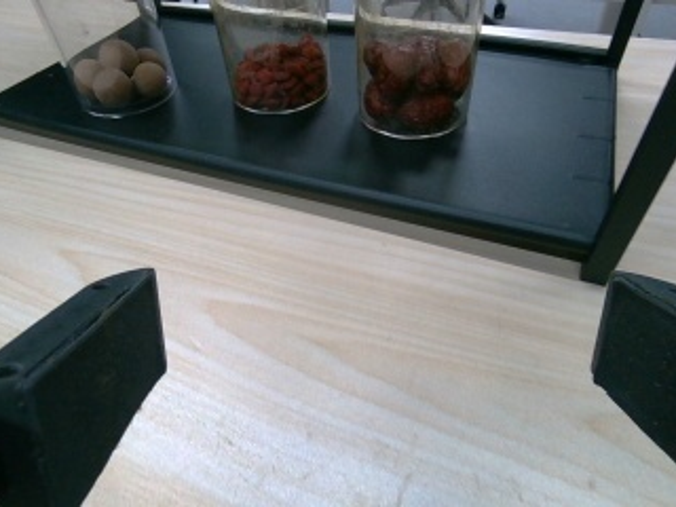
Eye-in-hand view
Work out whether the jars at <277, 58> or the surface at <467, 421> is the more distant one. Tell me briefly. That would be the jars at <277, 58>.
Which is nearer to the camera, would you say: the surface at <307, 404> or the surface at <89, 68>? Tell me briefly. The surface at <307, 404>, by the look of it.
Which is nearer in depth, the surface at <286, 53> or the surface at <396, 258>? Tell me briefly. I'd say the surface at <396, 258>.
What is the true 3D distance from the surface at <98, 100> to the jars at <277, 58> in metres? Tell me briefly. Straight line: 0.119m.
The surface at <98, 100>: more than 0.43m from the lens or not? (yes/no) no
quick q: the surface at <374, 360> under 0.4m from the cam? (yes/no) yes
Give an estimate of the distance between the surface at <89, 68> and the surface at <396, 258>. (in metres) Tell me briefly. Straight line: 0.216m.
